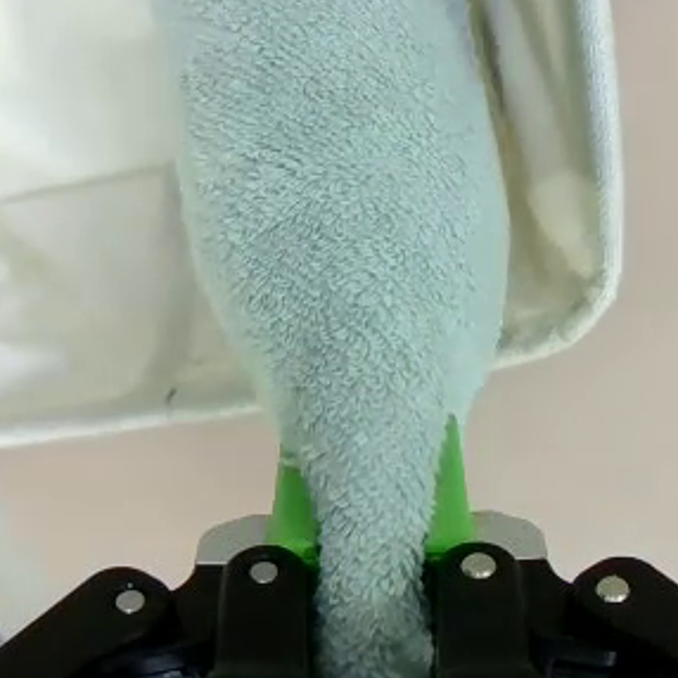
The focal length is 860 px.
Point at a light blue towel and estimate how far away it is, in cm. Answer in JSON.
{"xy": [342, 181], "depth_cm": 14.8}
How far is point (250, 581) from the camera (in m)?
0.109
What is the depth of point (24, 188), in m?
0.337
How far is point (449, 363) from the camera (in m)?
0.144
